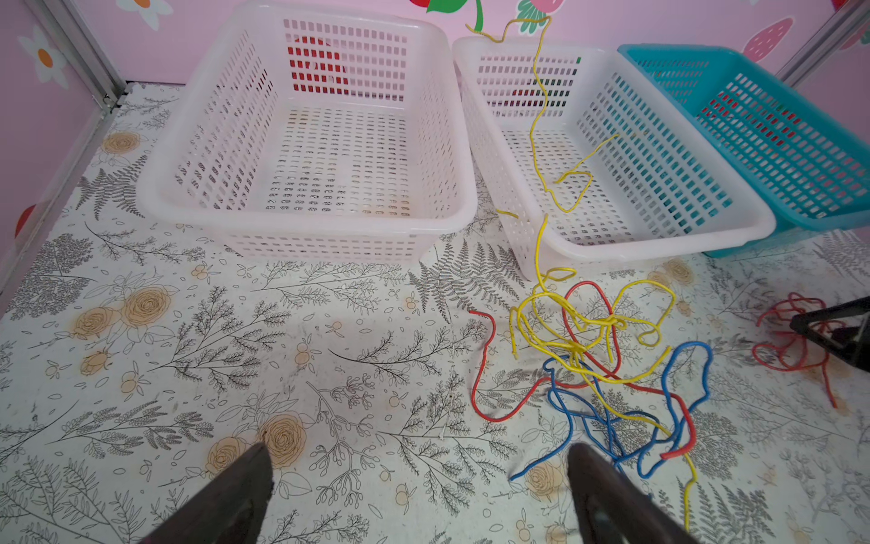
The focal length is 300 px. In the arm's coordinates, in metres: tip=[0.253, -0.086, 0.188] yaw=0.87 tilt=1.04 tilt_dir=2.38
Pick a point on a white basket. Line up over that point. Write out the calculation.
White basket: pixel (312, 155)
Spot straight below the gripper: (393, 482)
Offset right in the image ≈ -0.124 m
Offset up in the image ≈ 0.349 m
Image right, in the arm's axes = (cos(yaw), sin(yaw)) = (cos(0.87), sin(0.87)) = (0.645, 0.764)
Image up, in the arm's axes = (-sin(yaw), cos(yaw)) = (-0.764, 0.645)
Move = offset right × image right + offset up × image up = -0.124 × (0.645, 0.764) + 0.349 × (-0.764, 0.645) = (-0.347, 0.130) m
Target = tip + move = (0.253, -0.086) + (-0.347, 0.130) = (-0.094, 0.044) m
Distance to move = √((-0.347)² + 0.130²) = 0.371 m
Lined up to begin with (within 0.02 m)? 0.371 ≥ 0.02, so no
